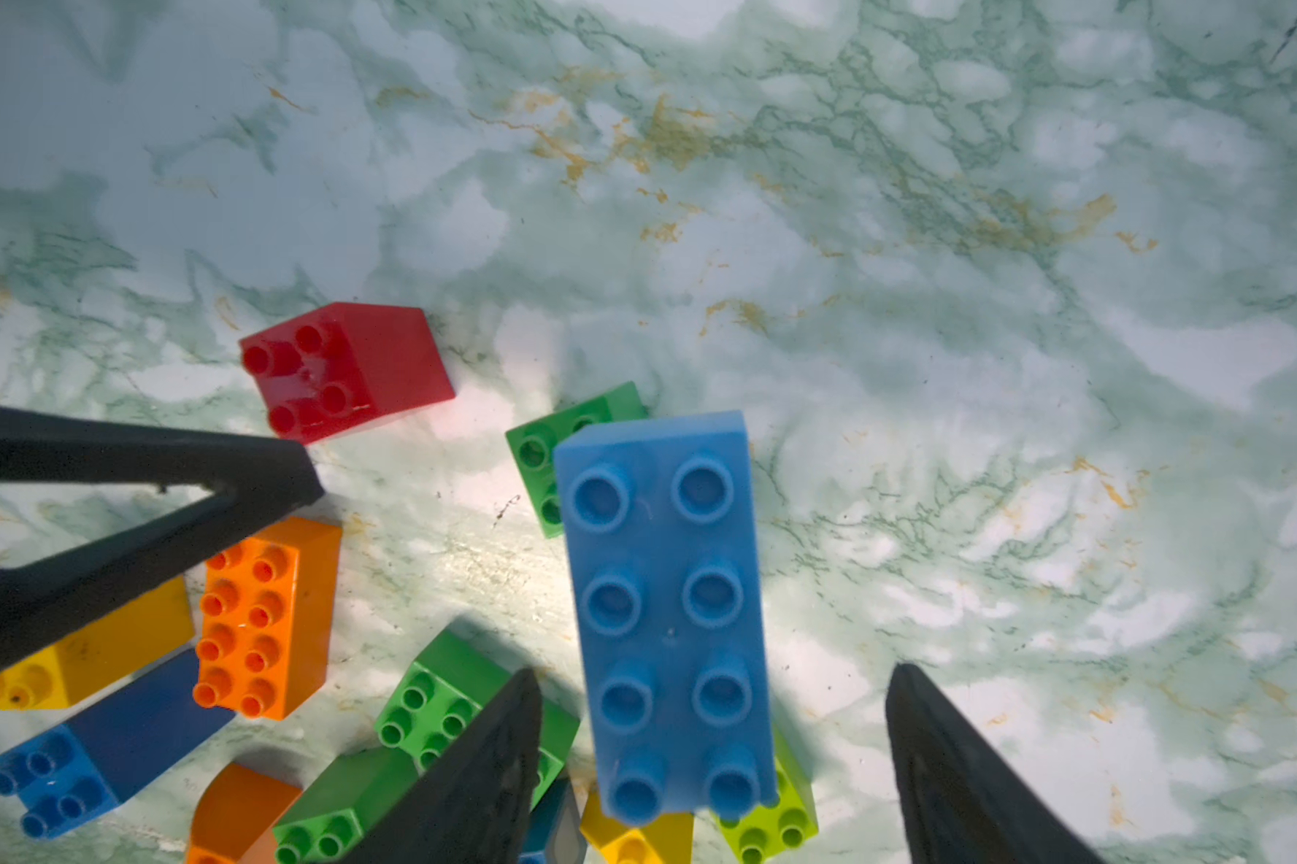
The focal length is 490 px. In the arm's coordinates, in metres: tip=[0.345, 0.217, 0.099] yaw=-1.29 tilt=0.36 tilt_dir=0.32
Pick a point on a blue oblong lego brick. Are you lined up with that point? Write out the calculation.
Blue oblong lego brick: at (663, 610)
Where the gripper would land: (704, 695)
Offset right in the image ≈ -0.006 m
Offset up in the image ≈ 0.023 m
Image right, in the arm's axes = (cos(yaw), sin(yaw)) = (cos(-1.29), sin(-1.29)) = (0.277, -0.961)
Image up, in the arm's axes = (-sin(yaw), cos(yaw)) = (0.961, 0.277)
Move = offset right · image right + offset up · image up = -0.006 · (0.277, -0.961) + 0.023 · (0.961, 0.277) = (0.020, 0.012) m
Target = tip + move = (0.345, 0.217) + (0.020, 0.012) = (0.365, 0.229) m
Length of the move = √(0.020² + 0.012²) = 0.023 m
Lined up (within 0.02 m)? 0.023 ≥ 0.02, so no
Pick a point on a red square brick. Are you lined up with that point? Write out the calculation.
Red square brick: at (337, 368)
Where the gripper would land: (704, 695)
Offset right in the image ≈ -0.105 m
Offset up in the image ≈ 0.058 m
Image right, in the arm's axes = (cos(yaw), sin(yaw)) = (cos(-1.29), sin(-1.29)) = (0.277, -0.961)
Image up, in the arm's axes = (-sin(yaw), cos(yaw)) = (0.961, 0.277)
Move = offset right · image right + offset up · image up = -0.105 · (0.277, -0.961) + 0.058 · (0.961, 0.277) = (0.027, 0.117) m
Target = tip + move = (0.345, 0.217) + (0.027, 0.117) = (0.372, 0.334) m
Length of the move = √(0.027² + 0.117²) = 0.120 m
Lined up (within 0.02 m)? 0.120 ≥ 0.02, so no
